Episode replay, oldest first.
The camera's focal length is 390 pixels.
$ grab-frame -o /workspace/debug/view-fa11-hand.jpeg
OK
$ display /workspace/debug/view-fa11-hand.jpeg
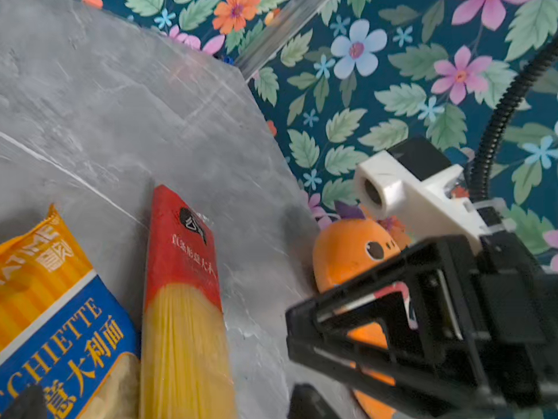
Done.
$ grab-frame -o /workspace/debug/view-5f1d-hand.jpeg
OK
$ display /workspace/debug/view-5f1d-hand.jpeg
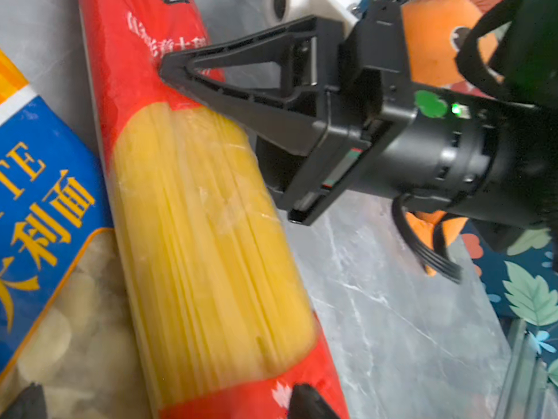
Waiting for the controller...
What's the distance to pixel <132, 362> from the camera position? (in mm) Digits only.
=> 124
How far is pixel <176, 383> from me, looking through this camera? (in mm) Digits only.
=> 112
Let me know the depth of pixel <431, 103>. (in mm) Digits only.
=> 191
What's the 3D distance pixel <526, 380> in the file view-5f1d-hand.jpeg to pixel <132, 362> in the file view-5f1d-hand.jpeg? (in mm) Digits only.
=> 535
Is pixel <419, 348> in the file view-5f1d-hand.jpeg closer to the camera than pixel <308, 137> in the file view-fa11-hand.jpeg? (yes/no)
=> yes
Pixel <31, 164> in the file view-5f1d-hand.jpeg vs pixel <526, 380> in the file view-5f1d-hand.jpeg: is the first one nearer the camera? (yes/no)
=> yes
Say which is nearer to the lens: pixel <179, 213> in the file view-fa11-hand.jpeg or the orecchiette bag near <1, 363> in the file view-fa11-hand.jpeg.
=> orecchiette bag near <1, 363> in the file view-fa11-hand.jpeg
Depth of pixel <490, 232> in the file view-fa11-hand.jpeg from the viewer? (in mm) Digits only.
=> 221
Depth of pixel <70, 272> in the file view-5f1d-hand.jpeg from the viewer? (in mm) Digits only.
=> 109
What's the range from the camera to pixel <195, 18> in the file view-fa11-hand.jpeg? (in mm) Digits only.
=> 615
